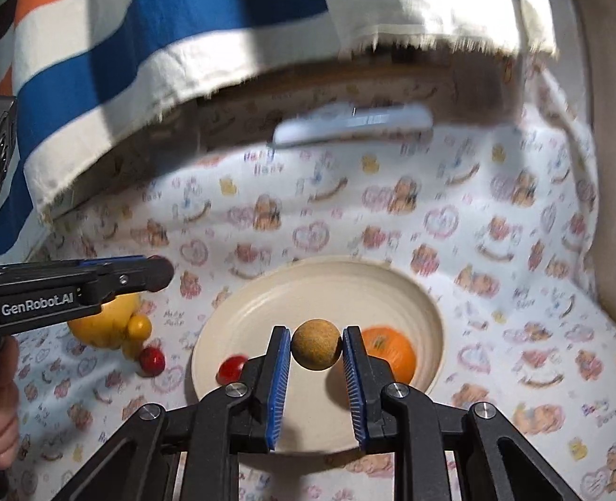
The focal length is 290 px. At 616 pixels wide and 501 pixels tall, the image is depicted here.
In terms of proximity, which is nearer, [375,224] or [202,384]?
[202,384]

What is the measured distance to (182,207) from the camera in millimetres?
278

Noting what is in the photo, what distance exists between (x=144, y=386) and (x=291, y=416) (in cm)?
14.8

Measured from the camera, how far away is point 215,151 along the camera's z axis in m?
0.311

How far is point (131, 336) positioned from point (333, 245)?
237 mm

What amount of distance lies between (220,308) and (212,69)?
0.206 metres

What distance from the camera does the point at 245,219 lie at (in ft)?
0.930

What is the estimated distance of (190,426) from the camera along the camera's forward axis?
2.46 inches

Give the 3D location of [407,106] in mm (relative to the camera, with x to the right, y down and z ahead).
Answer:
(83, -122, 212)

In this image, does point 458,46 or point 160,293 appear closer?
point 458,46

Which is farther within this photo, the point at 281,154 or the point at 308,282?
the point at 308,282

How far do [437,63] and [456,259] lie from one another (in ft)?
0.900

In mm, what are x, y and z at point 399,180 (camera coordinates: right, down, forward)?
(84, -65, 252)

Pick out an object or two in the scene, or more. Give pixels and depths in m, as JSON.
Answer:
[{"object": "round brown fruit", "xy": [316, 344], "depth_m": 0.117}]

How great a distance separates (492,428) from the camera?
5.1cm

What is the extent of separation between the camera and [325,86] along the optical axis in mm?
334

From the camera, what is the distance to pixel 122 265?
137mm

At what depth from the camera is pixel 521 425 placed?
0.130 meters
